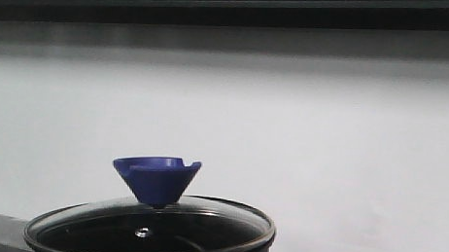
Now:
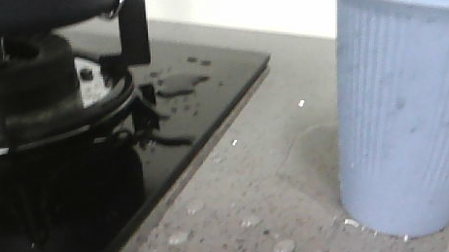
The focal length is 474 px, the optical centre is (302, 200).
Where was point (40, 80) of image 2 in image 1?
out of view
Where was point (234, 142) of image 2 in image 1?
out of view
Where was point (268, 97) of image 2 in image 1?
out of view
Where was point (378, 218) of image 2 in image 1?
out of view
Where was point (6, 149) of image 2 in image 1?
out of view
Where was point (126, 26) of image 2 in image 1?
out of view
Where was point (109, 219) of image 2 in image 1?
out of view
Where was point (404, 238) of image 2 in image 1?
out of view
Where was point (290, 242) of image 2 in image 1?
out of view
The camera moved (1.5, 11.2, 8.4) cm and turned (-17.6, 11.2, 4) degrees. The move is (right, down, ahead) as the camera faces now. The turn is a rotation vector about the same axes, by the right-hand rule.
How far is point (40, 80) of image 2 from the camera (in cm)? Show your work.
Match in image 1: out of view, so can't triangulate
Depth by eye: about 28.4 cm
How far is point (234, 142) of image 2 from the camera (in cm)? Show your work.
Match in image 1: out of view, so can't triangulate
Depth by eye: about 29.5 cm
